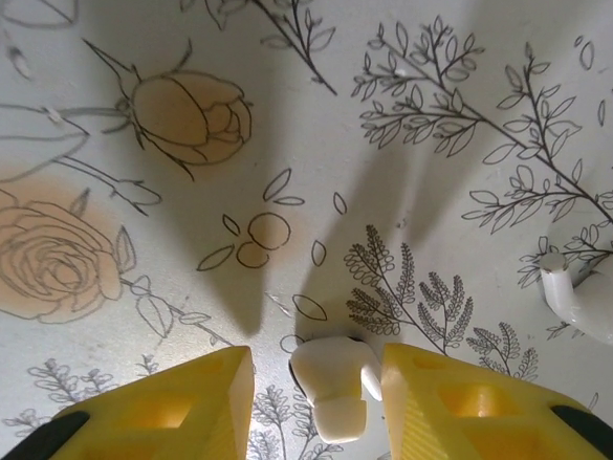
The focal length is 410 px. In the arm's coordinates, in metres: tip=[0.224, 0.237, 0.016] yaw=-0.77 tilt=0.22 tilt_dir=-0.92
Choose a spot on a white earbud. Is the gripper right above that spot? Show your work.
White earbud: pixel (332, 385)
Spot straight below the gripper: (318, 364)
Error right in the picture ≈ 0.003 m
Error up in the picture ≈ -0.003 m
Picture right, in the arm's axes = (cos(yaw), sin(yaw)) = (cos(-0.77), sin(-0.77)) = (0.718, -0.696)
Picture up, in the arm's axes = (-sin(yaw), cos(yaw)) = (0.696, 0.718)
Move = error right * picture right + error up * picture up = 0.003 * (0.718, -0.696) + (-0.003) * (0.696, 0.718) = (0.000, -0.004) m
New position = tip + move = (0.224, 0.237) + (0.000, -0.004) = (0.224, 0.233) m
Length of the move = sqrt(0.000^2 + (-0.004)^2) = 0.004 m
Lined up (within 0.02 m)? 0.004 < 0.02, so yes
